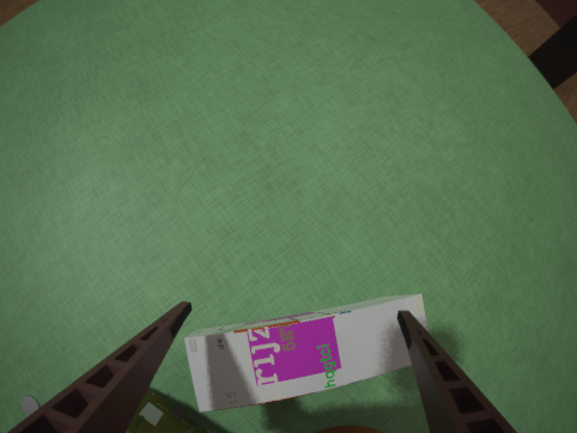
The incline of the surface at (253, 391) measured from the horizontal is 0°.
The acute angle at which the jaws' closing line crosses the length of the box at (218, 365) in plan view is 12°.
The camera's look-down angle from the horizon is 72°.
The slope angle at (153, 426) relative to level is 90°.
